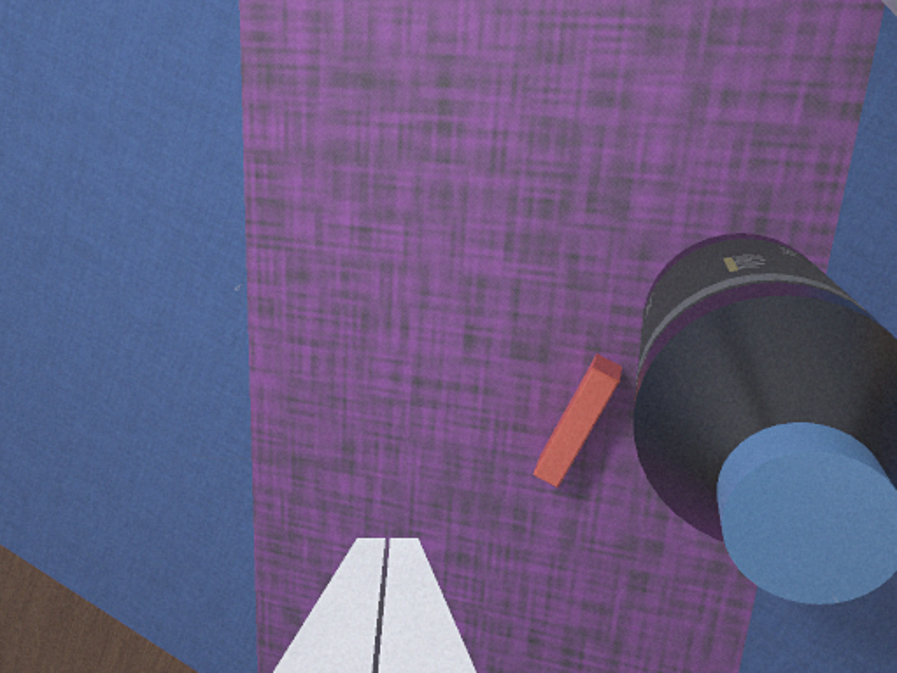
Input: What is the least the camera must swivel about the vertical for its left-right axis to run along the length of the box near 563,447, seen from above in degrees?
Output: Approx. 66°.
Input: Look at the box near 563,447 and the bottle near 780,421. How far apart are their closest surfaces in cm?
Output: Approx. 1.2 centimetres.
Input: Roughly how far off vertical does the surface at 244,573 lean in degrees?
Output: Approx. 90°.
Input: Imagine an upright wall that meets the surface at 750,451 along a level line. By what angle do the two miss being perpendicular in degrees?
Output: Approx. 88°.
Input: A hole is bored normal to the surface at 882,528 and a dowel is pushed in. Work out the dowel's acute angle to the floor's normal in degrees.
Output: Approx. 0°.
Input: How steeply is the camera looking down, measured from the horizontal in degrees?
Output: Approx. 67°.
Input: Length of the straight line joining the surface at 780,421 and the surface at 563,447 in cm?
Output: Approx. 13.8 centimetres.
